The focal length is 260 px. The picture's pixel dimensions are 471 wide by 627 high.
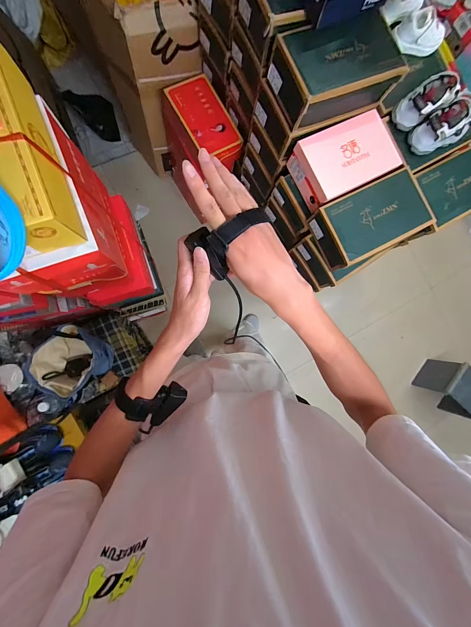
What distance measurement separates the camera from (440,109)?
751mm

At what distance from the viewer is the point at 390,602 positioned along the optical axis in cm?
16.5

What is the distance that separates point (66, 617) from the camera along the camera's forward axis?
7.05 inches

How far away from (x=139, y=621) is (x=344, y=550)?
15.0 cm

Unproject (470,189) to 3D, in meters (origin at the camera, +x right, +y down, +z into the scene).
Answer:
(0.767, -0.406, 0.848)

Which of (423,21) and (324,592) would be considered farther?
(423,21)

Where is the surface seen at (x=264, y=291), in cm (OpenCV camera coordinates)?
(3.6, -2.7, 32.3)

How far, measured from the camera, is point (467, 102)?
29.35 inches

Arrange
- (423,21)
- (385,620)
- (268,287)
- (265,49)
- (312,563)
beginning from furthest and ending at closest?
(423,21)
(265,49)
(268,287)
(312,563)
(385,620)

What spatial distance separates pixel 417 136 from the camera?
0.794 m

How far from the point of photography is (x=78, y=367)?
1.067 m

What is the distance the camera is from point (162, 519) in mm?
240

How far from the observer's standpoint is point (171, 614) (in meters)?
0.170

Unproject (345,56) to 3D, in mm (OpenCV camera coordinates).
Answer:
(286, -668, 673)

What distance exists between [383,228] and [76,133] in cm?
168.2

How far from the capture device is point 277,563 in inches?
7.33

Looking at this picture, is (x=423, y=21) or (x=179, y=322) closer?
(x=179, y=322)

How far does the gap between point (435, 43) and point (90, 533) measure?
1457mm

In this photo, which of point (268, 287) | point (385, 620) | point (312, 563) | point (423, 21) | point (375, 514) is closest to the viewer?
point (385, 620)

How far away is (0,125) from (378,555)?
65.7 cm

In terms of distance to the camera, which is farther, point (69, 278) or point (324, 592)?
point (69, 278)

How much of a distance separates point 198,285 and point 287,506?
0.818ft

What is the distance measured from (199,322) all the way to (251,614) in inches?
10.31
